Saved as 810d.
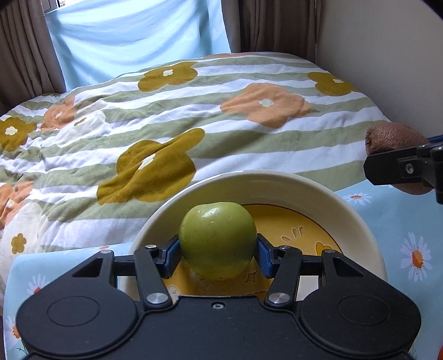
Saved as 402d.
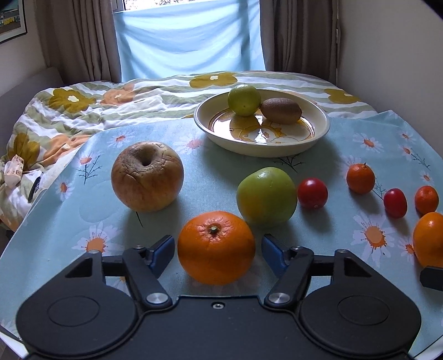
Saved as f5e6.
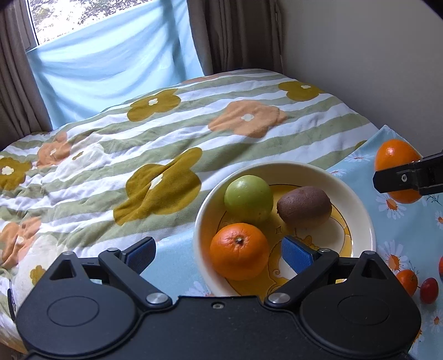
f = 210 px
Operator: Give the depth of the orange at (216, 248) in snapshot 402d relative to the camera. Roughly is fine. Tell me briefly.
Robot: Somewhere near 125 millimetres.
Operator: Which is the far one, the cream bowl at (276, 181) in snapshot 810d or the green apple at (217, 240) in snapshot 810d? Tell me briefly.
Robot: Farther: the cream bowl
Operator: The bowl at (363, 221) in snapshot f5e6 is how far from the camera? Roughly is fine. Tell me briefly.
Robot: Roughly 197 millimetres from the viewpoint.
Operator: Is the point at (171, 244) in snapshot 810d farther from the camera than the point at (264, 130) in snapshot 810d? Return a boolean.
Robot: False
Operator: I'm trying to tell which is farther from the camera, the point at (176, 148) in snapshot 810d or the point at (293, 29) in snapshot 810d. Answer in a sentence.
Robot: I'd go with the point at (293, 29) in snapshot 810d.
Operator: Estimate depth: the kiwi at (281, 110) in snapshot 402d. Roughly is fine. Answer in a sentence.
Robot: It's 291 millimetres away.
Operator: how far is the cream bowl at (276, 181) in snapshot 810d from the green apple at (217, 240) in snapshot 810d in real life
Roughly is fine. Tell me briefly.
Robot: About 83 millimetres, straight-line.
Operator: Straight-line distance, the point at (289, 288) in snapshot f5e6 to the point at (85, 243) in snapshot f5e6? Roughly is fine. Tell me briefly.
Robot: Best guess: 566 millimetres.
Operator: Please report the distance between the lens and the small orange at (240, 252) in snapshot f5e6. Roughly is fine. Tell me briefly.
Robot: About 181 millimetres from the camera.
